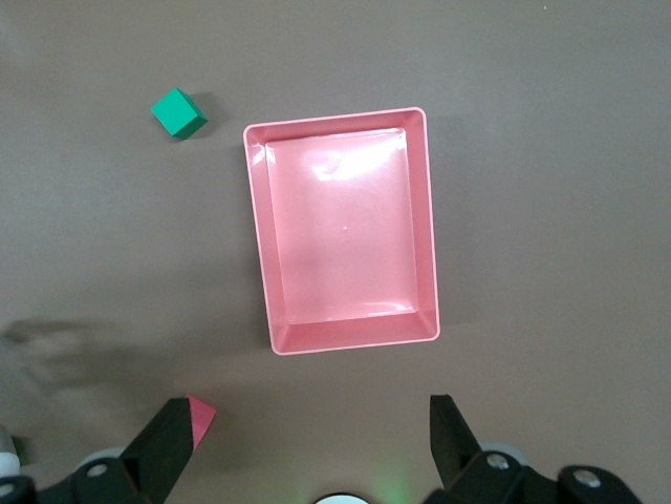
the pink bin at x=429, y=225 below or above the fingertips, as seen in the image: Above.
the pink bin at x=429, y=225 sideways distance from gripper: 0.142 m to the right.
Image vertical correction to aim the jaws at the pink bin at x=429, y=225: Up.
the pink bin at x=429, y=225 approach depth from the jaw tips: 0.410 m.
